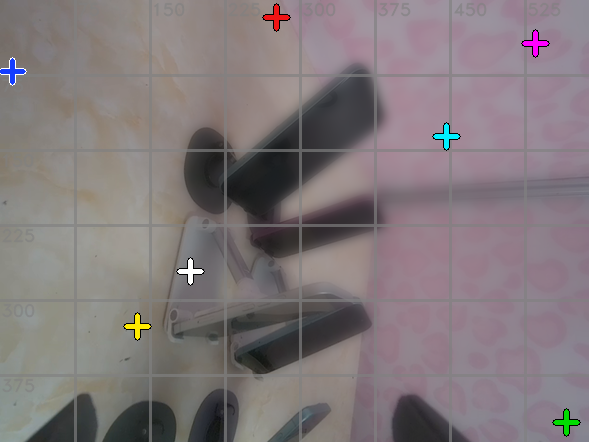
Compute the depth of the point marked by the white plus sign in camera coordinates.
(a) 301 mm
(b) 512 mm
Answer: (a)
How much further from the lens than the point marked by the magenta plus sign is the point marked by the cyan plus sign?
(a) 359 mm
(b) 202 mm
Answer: (b)
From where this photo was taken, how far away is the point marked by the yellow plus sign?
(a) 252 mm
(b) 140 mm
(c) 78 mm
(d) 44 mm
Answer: (a)
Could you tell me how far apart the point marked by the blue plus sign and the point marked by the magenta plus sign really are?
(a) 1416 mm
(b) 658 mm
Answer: (b)
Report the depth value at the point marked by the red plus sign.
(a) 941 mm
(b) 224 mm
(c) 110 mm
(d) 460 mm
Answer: (d)
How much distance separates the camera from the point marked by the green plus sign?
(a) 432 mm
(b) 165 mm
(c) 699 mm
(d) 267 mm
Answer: (c)
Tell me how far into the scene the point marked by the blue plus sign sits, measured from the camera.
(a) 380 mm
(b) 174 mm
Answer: (b)
